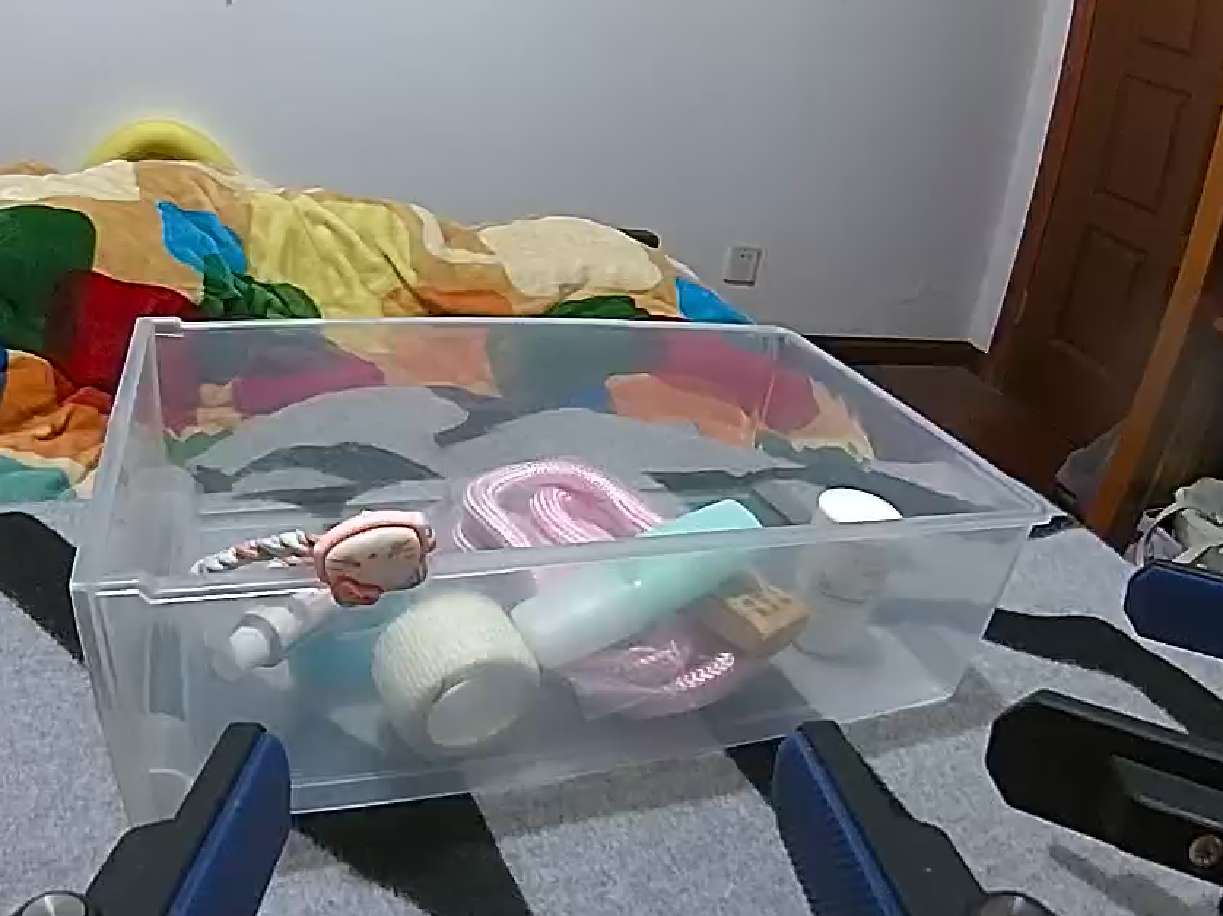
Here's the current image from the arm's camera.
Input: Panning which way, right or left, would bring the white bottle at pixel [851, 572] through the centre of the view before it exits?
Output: right
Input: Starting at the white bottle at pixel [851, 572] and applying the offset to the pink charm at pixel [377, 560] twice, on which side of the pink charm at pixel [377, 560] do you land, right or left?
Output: left
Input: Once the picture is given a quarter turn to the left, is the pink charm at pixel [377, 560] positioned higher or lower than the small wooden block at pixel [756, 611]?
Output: lower
